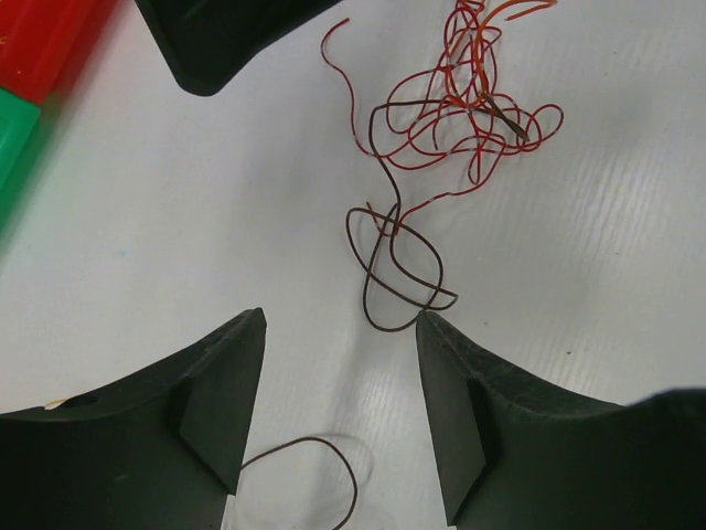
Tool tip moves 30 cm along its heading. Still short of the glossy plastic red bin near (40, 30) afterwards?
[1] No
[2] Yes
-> 1
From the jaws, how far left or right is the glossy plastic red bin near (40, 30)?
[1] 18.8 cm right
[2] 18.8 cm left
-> 2
